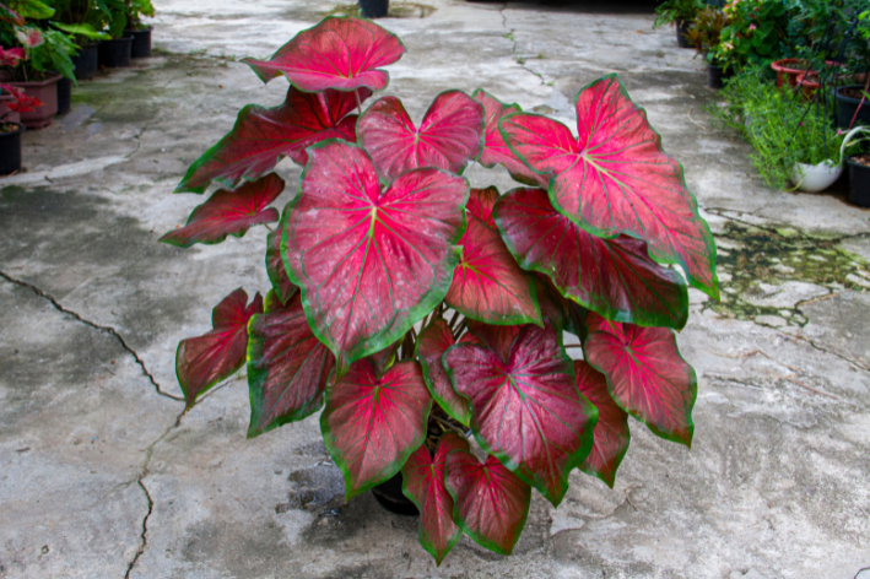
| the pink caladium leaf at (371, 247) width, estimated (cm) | 22 |
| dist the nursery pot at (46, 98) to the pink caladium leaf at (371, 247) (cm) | 188 |
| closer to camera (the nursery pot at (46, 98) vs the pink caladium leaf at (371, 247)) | pink caladium leaf |
